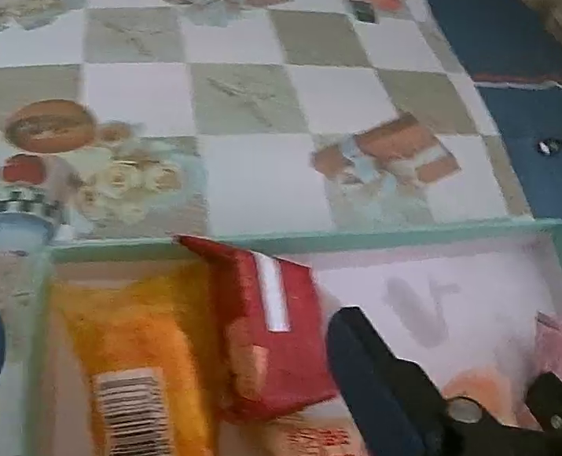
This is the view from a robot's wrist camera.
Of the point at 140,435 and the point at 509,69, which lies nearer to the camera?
point at 140,435
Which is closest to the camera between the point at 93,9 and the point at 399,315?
point at 399,315
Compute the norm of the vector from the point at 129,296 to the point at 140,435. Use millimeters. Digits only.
51
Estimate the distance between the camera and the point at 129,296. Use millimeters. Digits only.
168
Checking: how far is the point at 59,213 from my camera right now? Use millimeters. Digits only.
221
